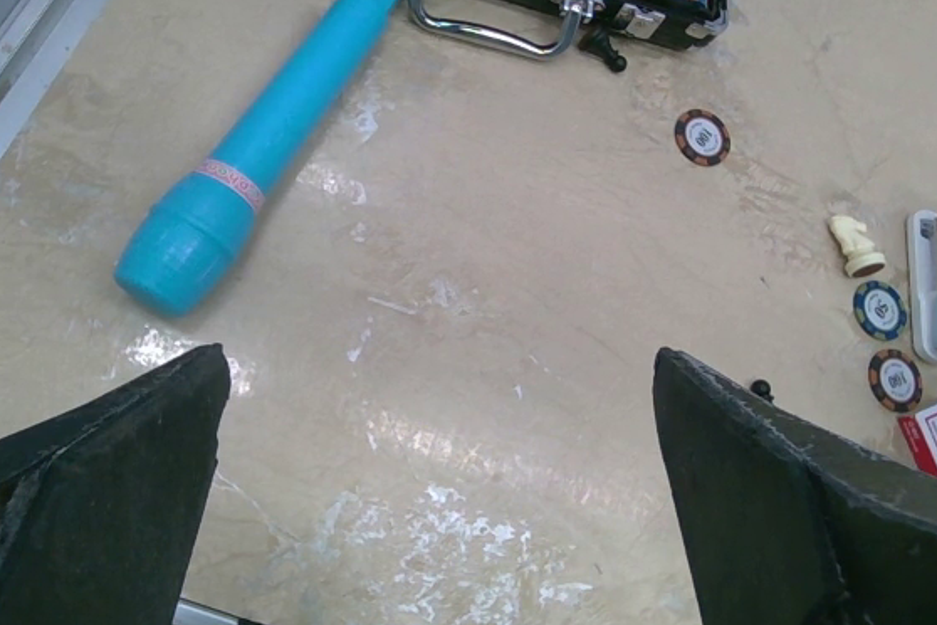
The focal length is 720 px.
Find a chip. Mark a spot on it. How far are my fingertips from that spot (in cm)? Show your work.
Where the fingertips would meet: at (440, 362), depth: about 14.8 cm
Chip: at (895, 380), depth: about 45.3 cm
Ahead = object depth - fingertip depth = 45.3 - 14.8 = 30.5 cm
Right of the fingertips: about 27.1 cm
Down from the fingertips: about 6.3 cm
Straight-line distance = sqrt(ahead^2 + right^2 + down^2) = sqrt(30.5^2 + 27.1^2 + 6.3^2) = 41.3 cm
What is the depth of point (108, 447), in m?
0.097
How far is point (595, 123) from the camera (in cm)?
45.2
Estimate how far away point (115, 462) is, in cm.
9.9
